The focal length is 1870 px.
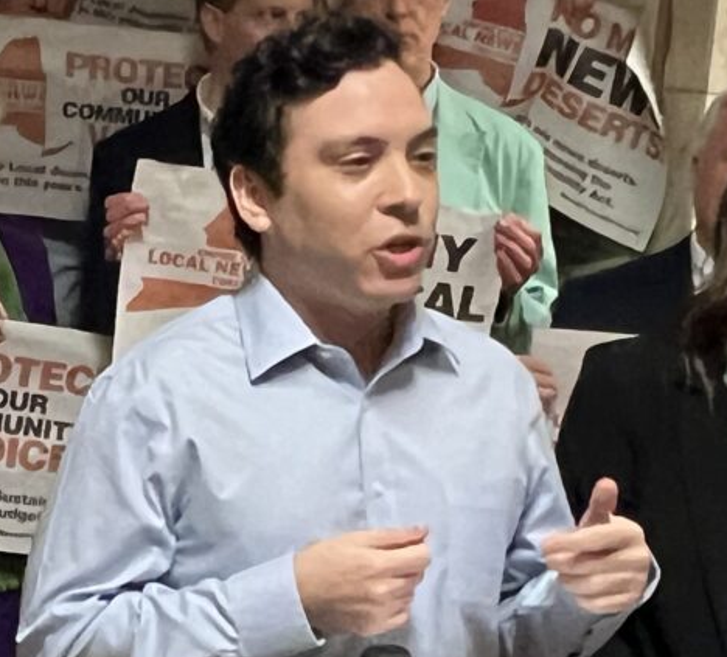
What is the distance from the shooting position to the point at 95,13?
11.4ft

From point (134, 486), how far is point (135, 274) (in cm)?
106

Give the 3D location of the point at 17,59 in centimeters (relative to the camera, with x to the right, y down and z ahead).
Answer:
(-60, -47, 327)

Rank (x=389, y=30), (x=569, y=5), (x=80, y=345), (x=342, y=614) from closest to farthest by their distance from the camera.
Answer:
(x=342, y=614), (x=389, y=30), (x=80, y=345), (x=569, y=5)

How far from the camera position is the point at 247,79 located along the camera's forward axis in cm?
208

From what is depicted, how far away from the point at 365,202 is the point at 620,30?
181cm

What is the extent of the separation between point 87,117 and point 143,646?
168 cm

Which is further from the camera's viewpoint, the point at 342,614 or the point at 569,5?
the point at 569,5

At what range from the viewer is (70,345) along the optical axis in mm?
3017

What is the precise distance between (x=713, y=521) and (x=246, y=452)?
764mm

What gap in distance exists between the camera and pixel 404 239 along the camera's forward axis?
77.1 inches

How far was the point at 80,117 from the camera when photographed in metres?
3.32

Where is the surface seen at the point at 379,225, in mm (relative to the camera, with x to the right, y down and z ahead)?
(16, -105, 1946)

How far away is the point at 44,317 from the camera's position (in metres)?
3.10

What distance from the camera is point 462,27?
3596mm

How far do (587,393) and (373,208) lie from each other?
662mm

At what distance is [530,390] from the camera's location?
2110 millimetres

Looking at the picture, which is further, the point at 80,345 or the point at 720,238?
the point at 80,345

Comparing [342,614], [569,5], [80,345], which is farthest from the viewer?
[569,5]

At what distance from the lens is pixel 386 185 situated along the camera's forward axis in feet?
6.44

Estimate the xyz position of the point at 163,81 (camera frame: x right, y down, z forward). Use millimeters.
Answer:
(-356, -440, 3343)

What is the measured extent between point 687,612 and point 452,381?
1.91 feet

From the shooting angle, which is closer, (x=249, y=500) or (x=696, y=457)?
(x=249, y=500)
